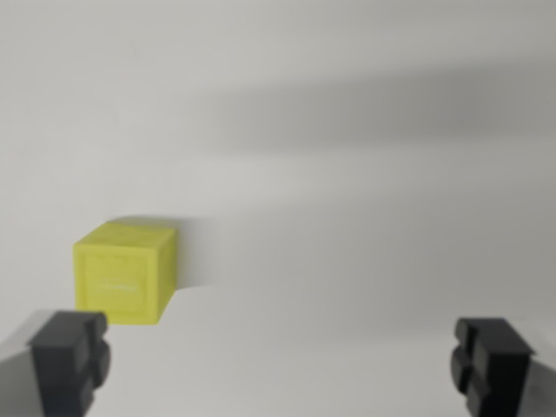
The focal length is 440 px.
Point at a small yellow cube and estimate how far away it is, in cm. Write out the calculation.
Location: (124, 262)
Opposite edges: (75, 273), (175, 273)
Size in the image = 175 − 75 = 100 px
Real size ≈ 6.9 cm
Distance = focal length × real size ÷ size in the image = 440 × 6.9 ÷ 100 = 30.4 cm
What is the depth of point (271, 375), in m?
0.37
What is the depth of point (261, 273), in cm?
34.8
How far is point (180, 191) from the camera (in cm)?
33.2
